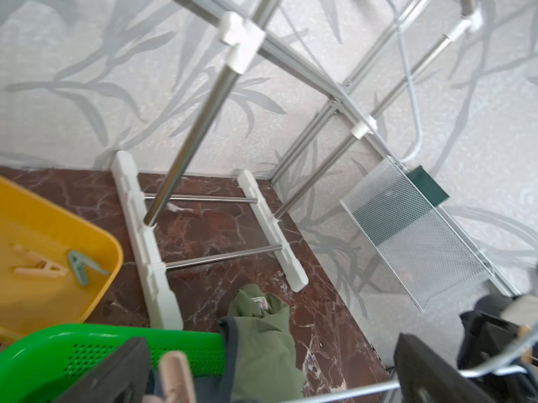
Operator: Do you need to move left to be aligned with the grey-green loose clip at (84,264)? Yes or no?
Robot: Yes.
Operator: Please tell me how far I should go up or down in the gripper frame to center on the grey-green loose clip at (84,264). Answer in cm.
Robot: Down by 17.3 centimetres.
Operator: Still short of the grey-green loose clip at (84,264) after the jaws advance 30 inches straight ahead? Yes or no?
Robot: No.
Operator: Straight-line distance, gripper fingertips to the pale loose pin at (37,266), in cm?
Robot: 44.1 centimetres.
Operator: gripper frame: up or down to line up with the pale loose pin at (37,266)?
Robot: Down.
